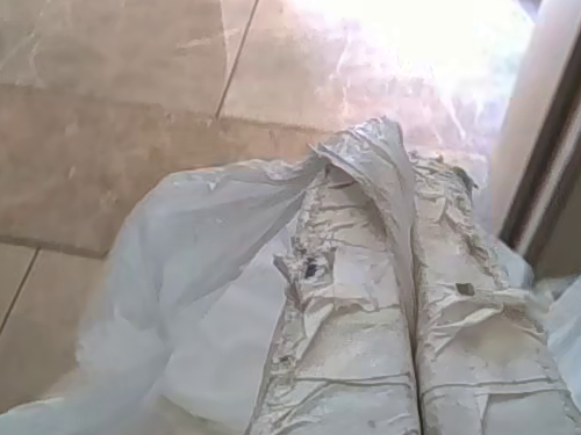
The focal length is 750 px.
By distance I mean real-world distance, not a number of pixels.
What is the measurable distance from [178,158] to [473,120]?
40.7cm

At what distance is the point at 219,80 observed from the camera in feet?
3.536

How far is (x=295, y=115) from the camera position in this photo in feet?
3.405

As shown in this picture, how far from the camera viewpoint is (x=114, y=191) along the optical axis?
952 mm

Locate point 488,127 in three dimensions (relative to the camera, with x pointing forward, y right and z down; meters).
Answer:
(1.032, 0.274, -0.125)

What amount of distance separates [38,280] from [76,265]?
44 mm

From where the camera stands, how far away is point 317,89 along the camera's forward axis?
1.071m

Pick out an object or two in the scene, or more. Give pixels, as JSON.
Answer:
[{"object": "thin white trash bag", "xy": [127, 403]}]

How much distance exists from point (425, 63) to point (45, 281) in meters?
0.614

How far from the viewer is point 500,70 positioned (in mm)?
1104

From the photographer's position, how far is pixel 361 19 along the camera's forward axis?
1.169 m

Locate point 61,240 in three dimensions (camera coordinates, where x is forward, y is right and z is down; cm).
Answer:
(90.5, -27.1, 2.8)

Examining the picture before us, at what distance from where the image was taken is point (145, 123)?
3.369ft

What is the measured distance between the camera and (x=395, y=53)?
1.120 m
